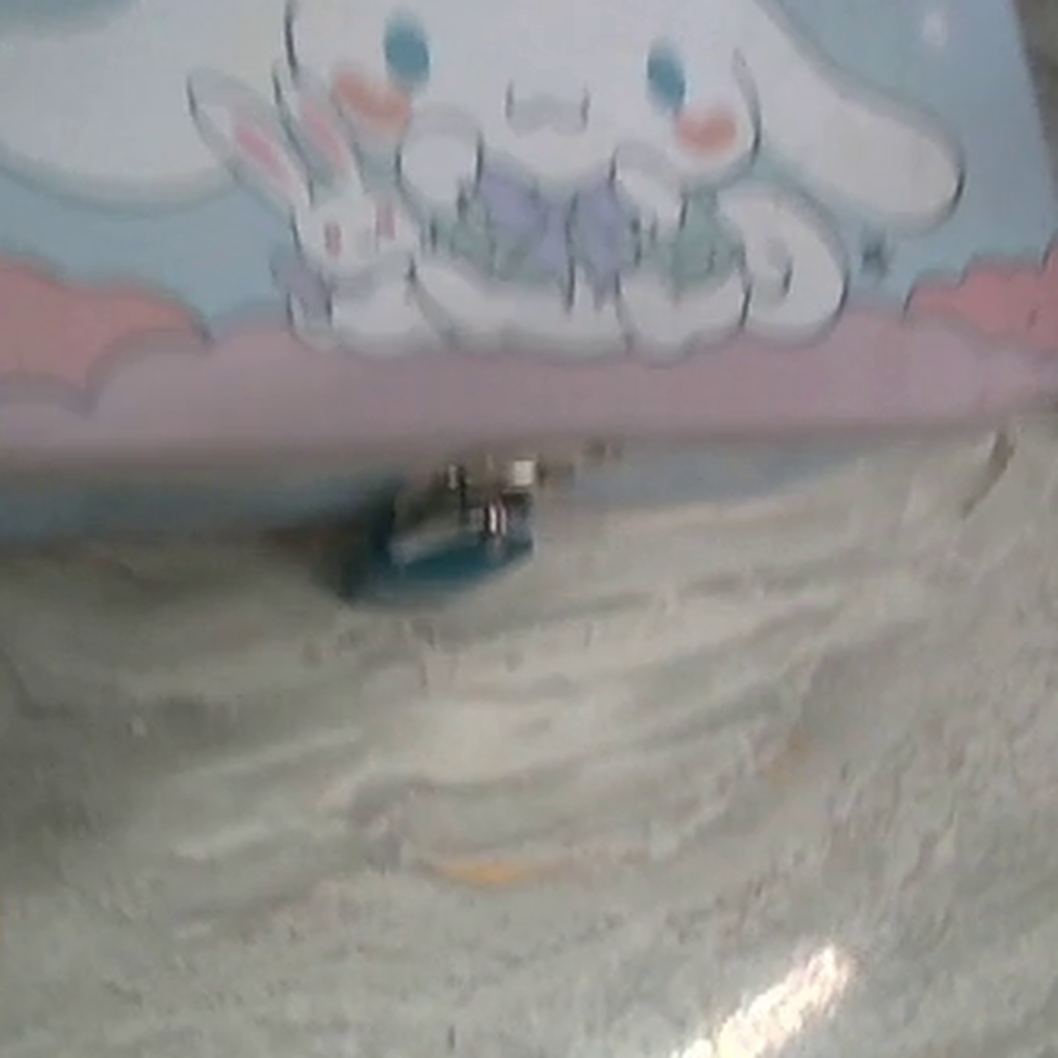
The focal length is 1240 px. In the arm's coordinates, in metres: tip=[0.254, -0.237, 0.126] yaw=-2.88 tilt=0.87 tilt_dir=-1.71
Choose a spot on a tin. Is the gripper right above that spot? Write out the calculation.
Tin: at (348, 74)
Spot straight below the gripper: (294, 867)
Offset right in the image ≈ -0.017 m, ignoring height (the point only appears right of the landing spot because of the viewpoint)
Offset up in the image ≈ 0.085 m
Image right, in the arm's axes = (cos(yaw), sin(yaw)) = (cos(-2.88), sin(-2.88)) = (-0.966, -0.259)
Image up, in the arm's axes = (-sin(yaw), cos(yaw)) = (0.259, -0.966)
Move = offset right * image right + offset up * image up = -0.017 * (-0.966, -0.259) + 0.085 * (0.259, -0.966) = (0.038, -0.078) m
New position = tip + move = (0.254, -0.237) + (0.038, -0.078) = (0.292, -0.315) m
Length of the move = sqrt(0.038^2 + (-0.078)^2) = 0.087 m
Lined up (within 0.02 m)? 0.087 >= 0.02, so no
